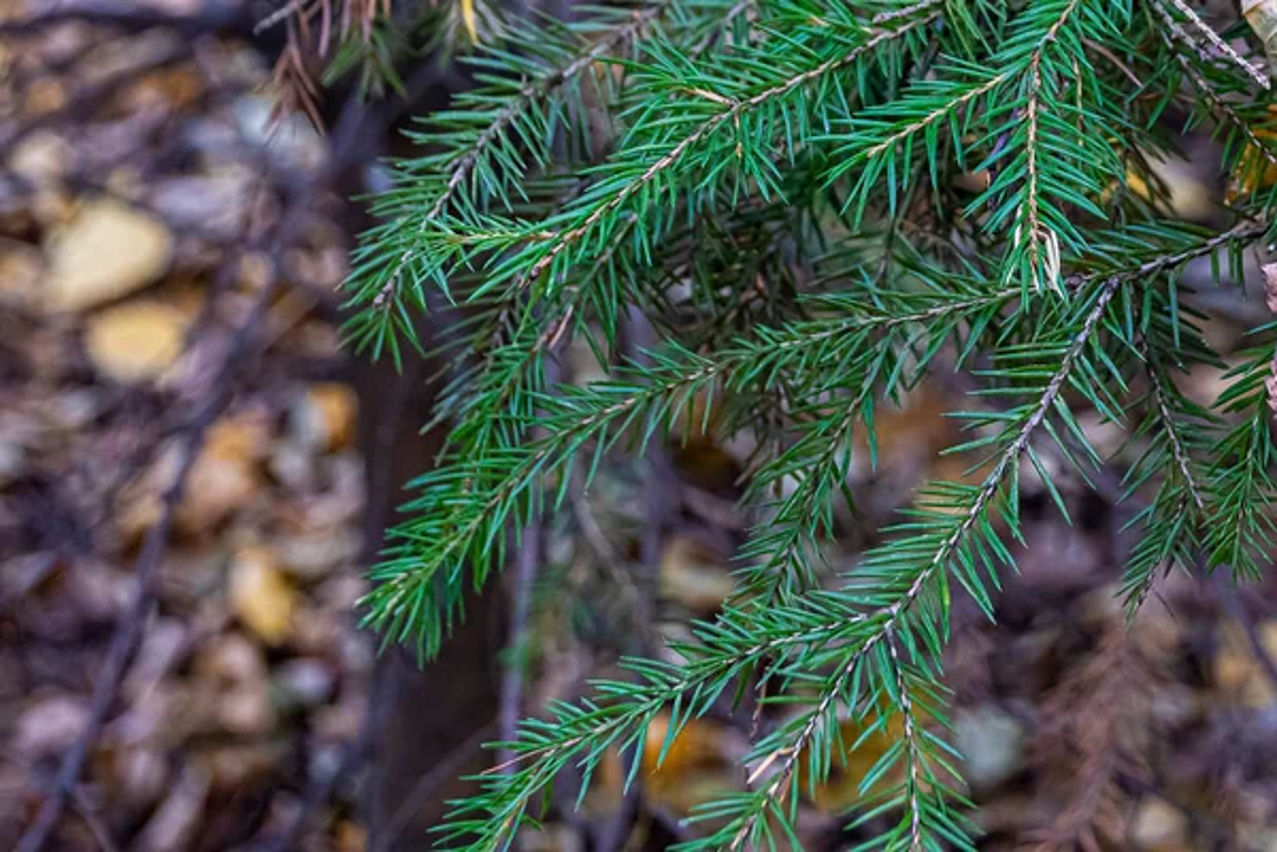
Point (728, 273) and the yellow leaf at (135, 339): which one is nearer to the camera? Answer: point (728, 273)
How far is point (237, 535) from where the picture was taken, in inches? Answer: 34.6
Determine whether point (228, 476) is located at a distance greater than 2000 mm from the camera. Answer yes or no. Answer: no
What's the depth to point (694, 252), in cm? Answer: 46.6
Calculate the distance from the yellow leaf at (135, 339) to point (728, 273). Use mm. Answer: 515
